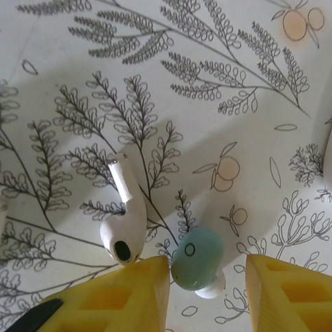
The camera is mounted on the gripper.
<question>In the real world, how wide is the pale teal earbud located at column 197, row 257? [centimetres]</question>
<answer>1.7</answer>
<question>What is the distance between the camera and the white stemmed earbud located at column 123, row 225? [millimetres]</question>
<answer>85</answer>
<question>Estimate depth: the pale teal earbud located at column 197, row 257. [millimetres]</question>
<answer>88</answer>
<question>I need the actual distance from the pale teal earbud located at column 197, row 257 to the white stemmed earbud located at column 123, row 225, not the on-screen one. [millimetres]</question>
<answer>26</answer>
